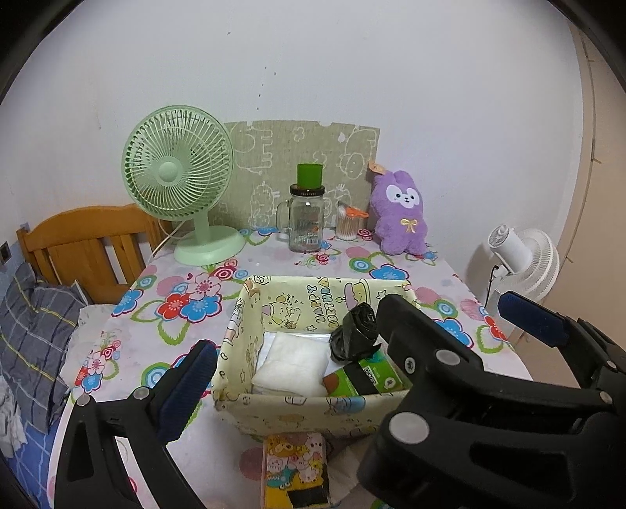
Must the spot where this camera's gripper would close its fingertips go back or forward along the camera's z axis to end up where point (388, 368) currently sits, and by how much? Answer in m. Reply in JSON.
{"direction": "forward", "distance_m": 0.088}

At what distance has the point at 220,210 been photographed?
0.594 metres

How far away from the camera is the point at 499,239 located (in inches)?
22.56

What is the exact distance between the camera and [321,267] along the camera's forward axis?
483mm

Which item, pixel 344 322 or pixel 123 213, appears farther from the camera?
pixel 123 213

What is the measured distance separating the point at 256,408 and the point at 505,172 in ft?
3.077

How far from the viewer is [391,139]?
530mm

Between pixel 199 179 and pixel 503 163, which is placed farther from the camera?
pixel 503 163

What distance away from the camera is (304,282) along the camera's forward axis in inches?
10.77

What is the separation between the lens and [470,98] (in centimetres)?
45.0

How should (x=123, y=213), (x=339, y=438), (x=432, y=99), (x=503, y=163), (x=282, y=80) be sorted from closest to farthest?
(x=339, y=438) < (x=282, y=80) < (x=432, y=99) < (x=123, y=213) < (x=503, y=163)

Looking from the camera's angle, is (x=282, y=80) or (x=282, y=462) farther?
(x=282, y=80)

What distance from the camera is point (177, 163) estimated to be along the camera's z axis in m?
0.308

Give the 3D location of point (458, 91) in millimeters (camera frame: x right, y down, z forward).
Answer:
(405, -514, 441)

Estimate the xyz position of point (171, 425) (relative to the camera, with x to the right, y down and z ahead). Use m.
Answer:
(-0.050, 0.052, 0.060)

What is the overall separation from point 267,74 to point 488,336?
2.321 ft

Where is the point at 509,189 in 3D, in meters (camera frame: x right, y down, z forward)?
(0.704, -0.306, 0.619)

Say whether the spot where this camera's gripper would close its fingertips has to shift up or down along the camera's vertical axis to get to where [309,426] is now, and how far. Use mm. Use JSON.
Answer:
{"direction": "down", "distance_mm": 94}

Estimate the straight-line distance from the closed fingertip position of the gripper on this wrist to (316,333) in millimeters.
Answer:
187

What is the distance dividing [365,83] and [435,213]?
16.92 inches

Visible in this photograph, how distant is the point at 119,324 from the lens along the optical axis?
0.991ft

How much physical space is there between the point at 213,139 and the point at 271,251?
0.275 meters

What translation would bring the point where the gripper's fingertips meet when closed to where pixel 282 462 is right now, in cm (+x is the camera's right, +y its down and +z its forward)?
(-2.7, 12.5, 2.6)

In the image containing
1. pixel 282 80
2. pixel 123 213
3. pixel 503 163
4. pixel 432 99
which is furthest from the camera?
pixel 503 163

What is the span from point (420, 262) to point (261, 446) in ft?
1.587

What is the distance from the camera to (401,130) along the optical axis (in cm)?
51.7

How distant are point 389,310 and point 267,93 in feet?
1.894
